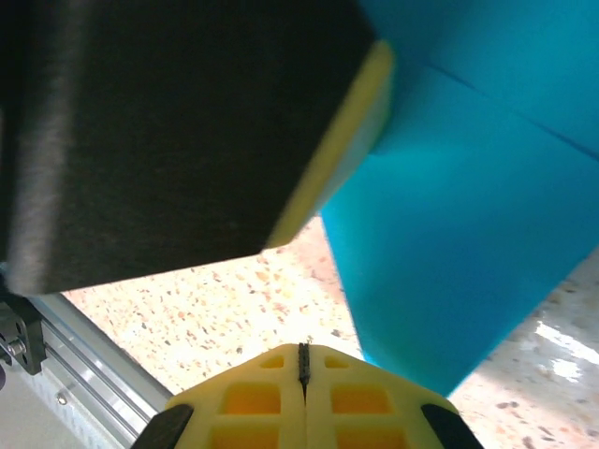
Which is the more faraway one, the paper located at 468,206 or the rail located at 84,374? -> The rail
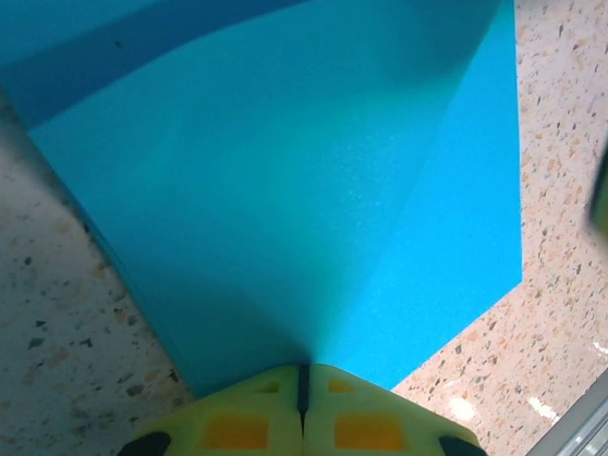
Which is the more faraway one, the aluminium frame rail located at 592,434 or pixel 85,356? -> The aluminium frame rail located at 592,434
